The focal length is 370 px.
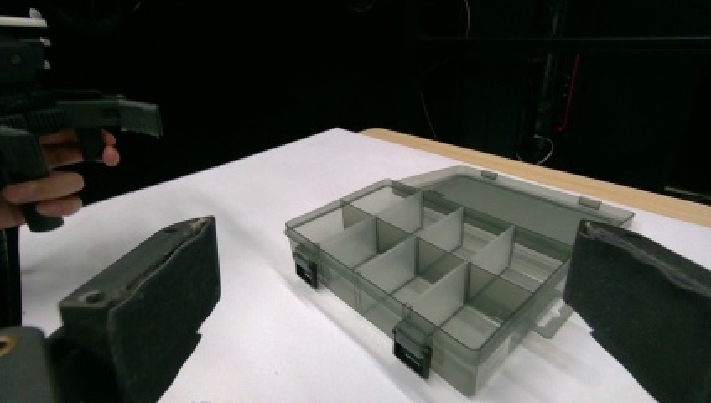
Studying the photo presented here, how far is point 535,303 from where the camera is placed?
0.219 metres

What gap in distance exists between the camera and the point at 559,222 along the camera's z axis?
353 mm

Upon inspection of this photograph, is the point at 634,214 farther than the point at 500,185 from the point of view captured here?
No

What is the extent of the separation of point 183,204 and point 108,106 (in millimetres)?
197

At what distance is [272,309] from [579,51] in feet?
3.370

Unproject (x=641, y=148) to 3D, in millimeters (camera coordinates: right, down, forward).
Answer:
(972, -178, 1228)

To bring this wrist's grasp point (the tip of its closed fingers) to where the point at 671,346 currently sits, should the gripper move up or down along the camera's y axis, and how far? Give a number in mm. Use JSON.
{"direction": "down", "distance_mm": 19}

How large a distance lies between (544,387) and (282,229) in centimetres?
27.7

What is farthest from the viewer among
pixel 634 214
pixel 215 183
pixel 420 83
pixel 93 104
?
pixel 420 83

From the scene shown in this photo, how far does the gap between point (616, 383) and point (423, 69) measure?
1.331 m

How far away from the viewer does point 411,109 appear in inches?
56.39

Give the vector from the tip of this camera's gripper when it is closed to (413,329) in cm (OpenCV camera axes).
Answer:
(2.5, 6.9, 10.2)

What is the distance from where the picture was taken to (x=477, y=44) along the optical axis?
3.776 ft

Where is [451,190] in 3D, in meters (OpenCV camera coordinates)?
(0.115, -0.013, 0.433)

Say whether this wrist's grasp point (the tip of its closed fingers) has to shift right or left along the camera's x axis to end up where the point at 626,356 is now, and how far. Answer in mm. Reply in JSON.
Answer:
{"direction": "right", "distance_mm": 45}

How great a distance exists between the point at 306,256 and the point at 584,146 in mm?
1494

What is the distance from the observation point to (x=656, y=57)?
115.2cm

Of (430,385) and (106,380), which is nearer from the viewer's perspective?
(106,380)

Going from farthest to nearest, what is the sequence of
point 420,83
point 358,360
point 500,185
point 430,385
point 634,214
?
point 420,83 → point 500,185 → point 634,214 → point 358,360 → point 430,385

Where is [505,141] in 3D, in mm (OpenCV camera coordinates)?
(593, -233, 1434)

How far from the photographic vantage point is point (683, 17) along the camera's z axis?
105.5 cm

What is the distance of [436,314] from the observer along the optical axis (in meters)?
0.249

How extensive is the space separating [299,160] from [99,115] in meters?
0.308

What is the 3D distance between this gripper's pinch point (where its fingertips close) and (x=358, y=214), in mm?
228

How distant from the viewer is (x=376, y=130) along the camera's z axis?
74.7cm

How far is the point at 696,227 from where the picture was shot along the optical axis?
33.3 centimetres

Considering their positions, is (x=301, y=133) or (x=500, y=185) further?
(x=301, y=133)
